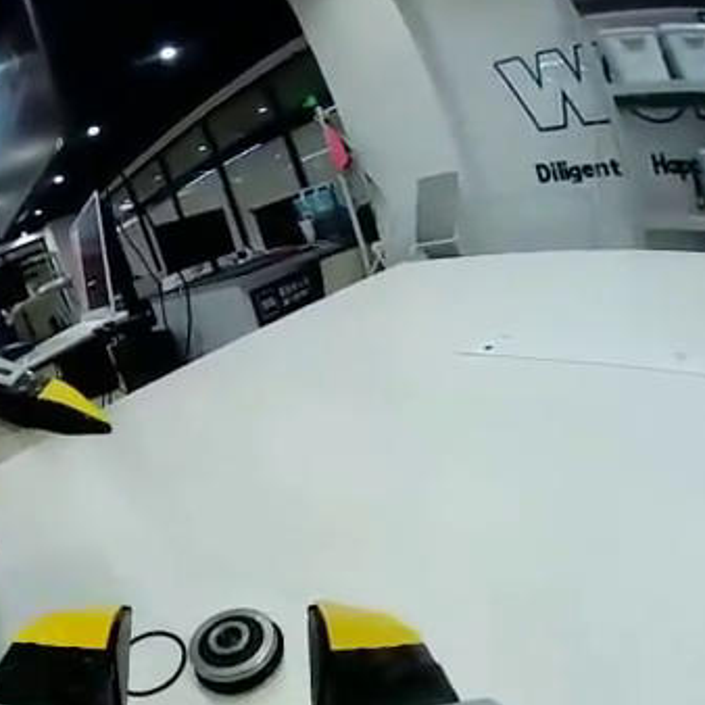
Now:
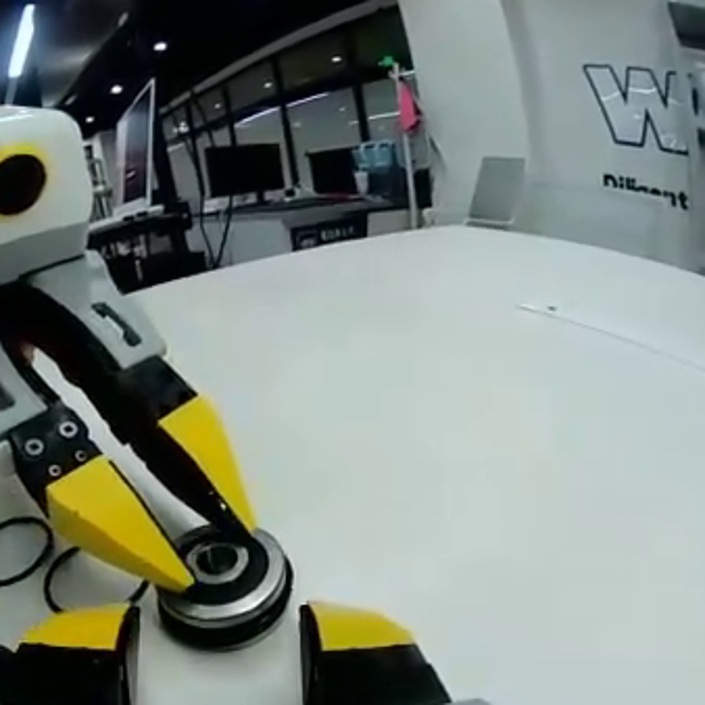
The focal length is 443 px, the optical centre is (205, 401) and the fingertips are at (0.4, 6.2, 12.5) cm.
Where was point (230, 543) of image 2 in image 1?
[236, 623]
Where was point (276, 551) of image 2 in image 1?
[269, 625]
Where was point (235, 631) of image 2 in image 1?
[247, 681]
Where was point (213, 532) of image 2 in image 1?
[223, 618]
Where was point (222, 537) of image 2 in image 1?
[229, 620]
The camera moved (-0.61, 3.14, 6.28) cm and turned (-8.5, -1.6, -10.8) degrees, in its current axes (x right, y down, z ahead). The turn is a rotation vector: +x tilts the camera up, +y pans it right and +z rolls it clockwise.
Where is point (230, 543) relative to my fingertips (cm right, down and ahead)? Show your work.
In image 1: (236, 623)
Lens distortion: too large to triangulate
Depth ≈ 13.7 cm
Right of the camera ≈ 0.8 cm
Down from the camera ≈ 4.6 cm
Offset = (right, down, depth) - fingertips = (0.8, 4.6, 13.7) - (0.4, 6.2, 12.5) = (0.4, -1.6, 1.2) cm
Between the fingers? maybe
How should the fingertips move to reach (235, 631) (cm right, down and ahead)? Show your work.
In image 1: (247, 681)
Lens distortion: too large to triangulate
Depth ≈ 11.9 cm
Right of the camera ≈ 0.9 cm
Down from the camera ≈ 6.8 cm
Offset = (right, down, depth) - fingertips = (0.9, 6.8, 11.9) - (0.4, 6.2, 12.5) = (0.5, 0.6, -0.6) cm
Between the fingers? yes
